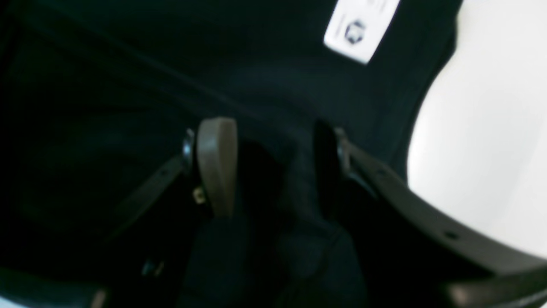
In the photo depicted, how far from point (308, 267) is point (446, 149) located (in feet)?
0.40

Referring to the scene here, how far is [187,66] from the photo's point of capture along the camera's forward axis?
0.434 ft

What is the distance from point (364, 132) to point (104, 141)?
0.499 feet

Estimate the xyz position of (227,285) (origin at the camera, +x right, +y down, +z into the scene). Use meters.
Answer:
(-0.027, 0.074, 0.132)

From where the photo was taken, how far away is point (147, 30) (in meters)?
0.13

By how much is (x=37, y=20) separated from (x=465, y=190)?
0.28 metres

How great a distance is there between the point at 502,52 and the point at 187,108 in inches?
8.33

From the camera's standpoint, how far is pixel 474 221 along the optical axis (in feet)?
0.54

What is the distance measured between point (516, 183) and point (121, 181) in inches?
10.46

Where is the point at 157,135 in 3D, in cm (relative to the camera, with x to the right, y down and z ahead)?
(-6.9, -1.1, 13.7)

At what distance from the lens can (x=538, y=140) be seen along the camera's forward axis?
0.17 meters

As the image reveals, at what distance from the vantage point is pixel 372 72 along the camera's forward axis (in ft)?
0.46

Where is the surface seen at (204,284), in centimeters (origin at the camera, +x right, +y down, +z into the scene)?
(-3.9, 7.3, 13.0)

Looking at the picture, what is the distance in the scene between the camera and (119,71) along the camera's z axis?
12.9 centimetres

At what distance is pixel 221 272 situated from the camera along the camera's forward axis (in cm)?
13.0

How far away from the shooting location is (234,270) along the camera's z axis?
0.13 m

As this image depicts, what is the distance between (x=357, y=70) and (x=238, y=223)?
0.11m

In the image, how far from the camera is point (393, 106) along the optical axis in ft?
0.47
